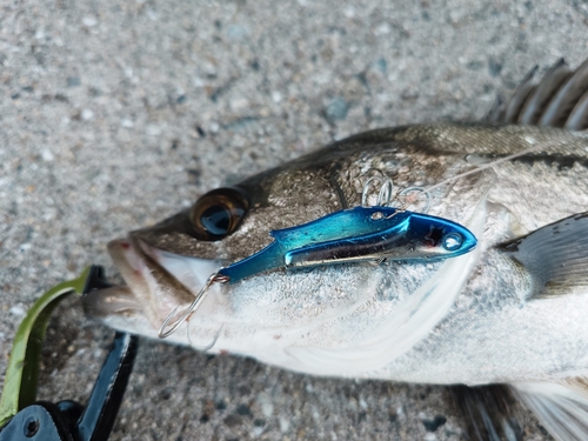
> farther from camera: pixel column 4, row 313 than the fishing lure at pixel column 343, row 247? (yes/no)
yes
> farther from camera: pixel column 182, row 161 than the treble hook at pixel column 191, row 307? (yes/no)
yes
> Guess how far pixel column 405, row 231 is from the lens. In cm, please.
Looks like 21.6 cm.
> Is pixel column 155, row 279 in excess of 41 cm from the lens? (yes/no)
no
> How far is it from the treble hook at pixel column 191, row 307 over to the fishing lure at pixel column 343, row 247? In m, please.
About 0.047 m apart.
